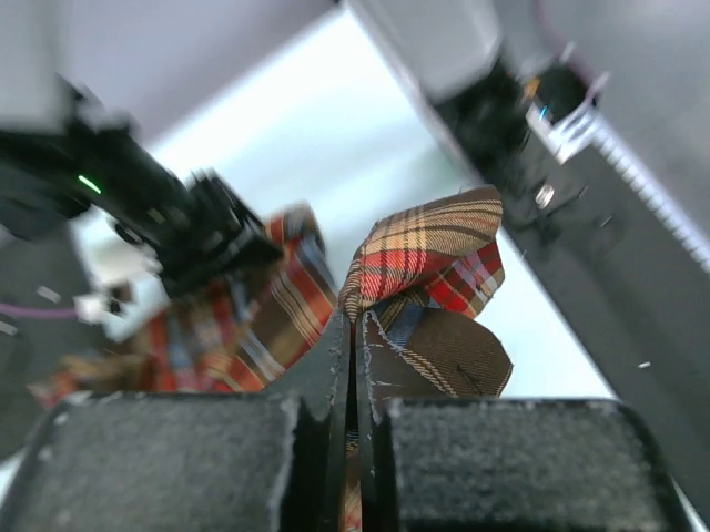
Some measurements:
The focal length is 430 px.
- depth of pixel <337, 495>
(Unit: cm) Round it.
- 6 centimeters.
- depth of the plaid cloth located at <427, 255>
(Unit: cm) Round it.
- 15 centimeters.
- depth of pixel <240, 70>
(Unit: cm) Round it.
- 59 centimeters.
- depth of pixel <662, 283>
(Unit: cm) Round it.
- 35 centimeters.
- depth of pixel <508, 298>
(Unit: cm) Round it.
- 39 centimeters.
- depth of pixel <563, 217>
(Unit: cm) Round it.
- 39 centimeters.
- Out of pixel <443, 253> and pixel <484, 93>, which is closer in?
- Pixel <443, 253>.
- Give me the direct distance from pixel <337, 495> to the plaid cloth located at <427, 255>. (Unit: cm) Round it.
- 10 centimeters.
